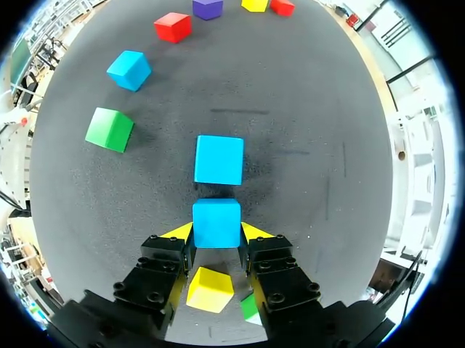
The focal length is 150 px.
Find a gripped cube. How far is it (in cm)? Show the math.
Position in the image: (216, 224)
Endpoints: (192, 223), (240, 223)
Apparent span = 240 − 192 = 48 px
Actual span ≈ 2.9 cm
Depth = focal length × actual span / apparent span = 150 × 2.9 / 48 = 9.1 cm
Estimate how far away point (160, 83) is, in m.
0.125
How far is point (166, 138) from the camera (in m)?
0.123
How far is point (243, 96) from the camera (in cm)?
12.9
